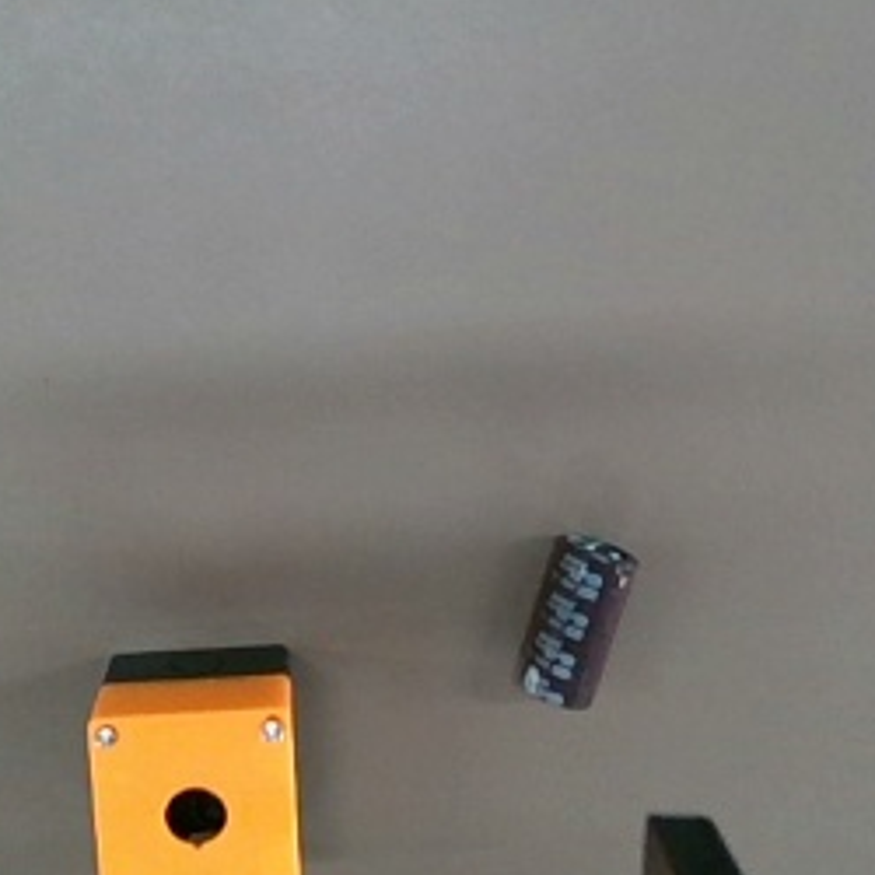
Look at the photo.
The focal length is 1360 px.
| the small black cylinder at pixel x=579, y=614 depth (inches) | 20.2 |
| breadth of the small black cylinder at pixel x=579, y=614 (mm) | 31 |
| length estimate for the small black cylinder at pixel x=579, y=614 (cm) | 6.7 |
